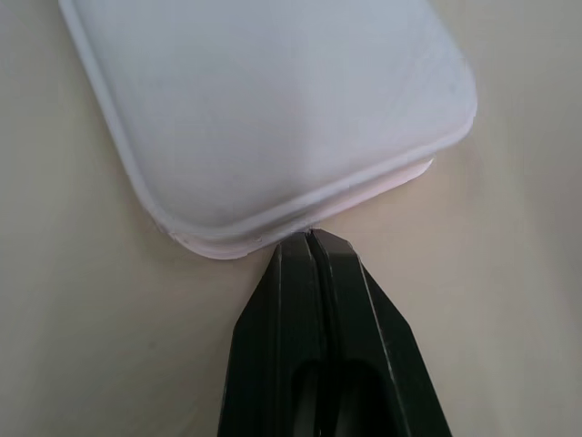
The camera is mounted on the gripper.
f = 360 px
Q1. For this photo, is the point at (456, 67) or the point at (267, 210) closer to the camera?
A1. The point at (267, 210) sits closer.

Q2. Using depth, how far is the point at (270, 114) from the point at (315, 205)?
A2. It comes to 26 mm.

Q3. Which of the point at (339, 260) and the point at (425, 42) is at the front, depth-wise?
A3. The point at (339, 260) is the nearer one.

